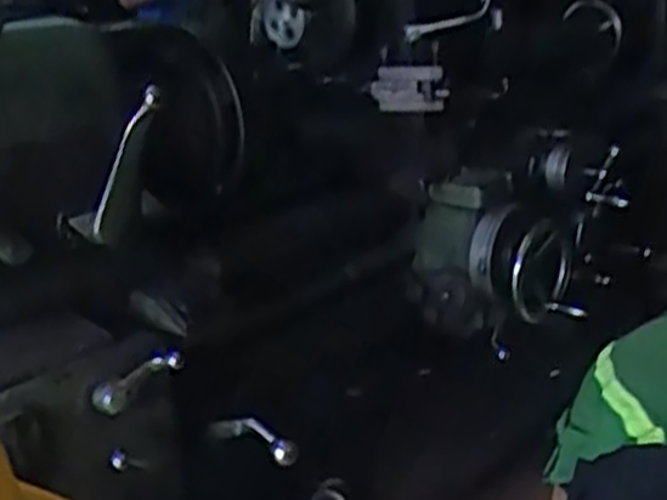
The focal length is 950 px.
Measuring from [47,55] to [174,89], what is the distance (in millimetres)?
281

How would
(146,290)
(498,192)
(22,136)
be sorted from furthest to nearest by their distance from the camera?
(498,192) → (146,290) → (22,136)

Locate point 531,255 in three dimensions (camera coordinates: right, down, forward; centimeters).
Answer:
(38.5, 1.1, 182.3)

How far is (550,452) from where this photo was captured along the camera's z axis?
190.5 centimetres

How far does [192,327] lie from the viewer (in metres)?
1.440

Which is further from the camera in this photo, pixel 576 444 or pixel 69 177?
pixel 576 444

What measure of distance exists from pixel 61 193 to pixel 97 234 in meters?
0.079

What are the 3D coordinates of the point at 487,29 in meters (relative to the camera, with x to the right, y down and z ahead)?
(0.326, -0.466, 1.984)

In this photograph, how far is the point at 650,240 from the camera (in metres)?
2.194

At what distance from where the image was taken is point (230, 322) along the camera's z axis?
1413mm

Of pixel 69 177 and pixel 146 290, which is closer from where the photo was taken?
pixel 69 177

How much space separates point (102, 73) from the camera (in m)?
1.263

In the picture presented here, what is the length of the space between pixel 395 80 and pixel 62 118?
755 millimetres

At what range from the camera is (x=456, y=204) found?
1751 mm

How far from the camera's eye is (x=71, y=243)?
127.2 cm

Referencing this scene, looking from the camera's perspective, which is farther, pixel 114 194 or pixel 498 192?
pixel 498 192

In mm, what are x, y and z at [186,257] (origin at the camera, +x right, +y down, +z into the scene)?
(-225, 12, 1469)

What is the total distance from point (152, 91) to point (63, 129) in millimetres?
124

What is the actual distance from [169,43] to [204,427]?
1.910 ft

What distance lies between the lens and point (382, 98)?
1.791 m

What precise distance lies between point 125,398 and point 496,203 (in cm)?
84.9

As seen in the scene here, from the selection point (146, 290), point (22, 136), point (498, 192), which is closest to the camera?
point (22, 136)

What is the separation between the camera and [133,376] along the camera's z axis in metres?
1.240
